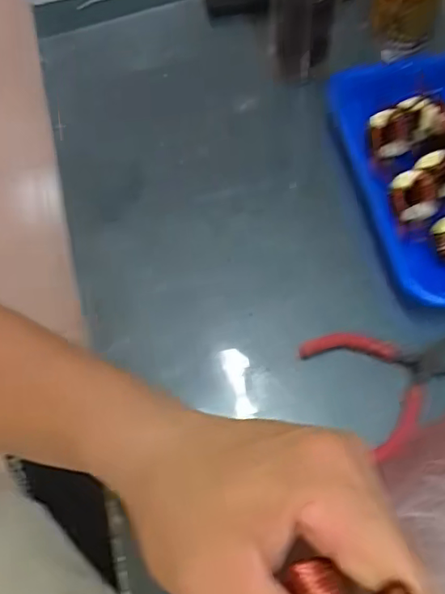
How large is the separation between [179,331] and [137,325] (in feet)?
0.107

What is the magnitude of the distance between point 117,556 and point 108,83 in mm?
508

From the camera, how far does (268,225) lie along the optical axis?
0.480 metres

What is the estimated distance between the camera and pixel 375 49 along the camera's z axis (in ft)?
1.903

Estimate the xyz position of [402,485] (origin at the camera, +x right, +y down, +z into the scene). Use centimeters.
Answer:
(11.4, 11.9, 36.8)

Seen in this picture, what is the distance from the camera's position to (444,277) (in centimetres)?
42.6

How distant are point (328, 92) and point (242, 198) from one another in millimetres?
147

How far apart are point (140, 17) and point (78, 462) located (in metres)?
0.527

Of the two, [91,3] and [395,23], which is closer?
[395,23]

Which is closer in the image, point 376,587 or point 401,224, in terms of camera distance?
point 376,587

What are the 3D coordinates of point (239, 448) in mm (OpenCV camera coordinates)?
(7, 57, 220)

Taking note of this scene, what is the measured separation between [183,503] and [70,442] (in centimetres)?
7.4

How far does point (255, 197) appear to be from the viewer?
49.5 centimetres

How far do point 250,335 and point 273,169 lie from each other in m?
0.171

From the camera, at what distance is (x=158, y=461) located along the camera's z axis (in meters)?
0.232

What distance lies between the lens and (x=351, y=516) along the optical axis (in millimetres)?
193

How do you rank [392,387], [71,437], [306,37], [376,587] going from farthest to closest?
[306,37] > [392,387] > [71,437] > [376,587]

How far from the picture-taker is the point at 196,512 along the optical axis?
0.210m

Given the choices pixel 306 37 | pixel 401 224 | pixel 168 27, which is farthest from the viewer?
pixel 168 27

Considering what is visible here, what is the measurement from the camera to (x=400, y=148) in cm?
47.6

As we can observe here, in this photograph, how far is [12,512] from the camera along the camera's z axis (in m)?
0.374

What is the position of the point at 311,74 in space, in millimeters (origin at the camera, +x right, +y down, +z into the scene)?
(88, -221, 557)

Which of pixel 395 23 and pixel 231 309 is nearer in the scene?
pixel 231 309
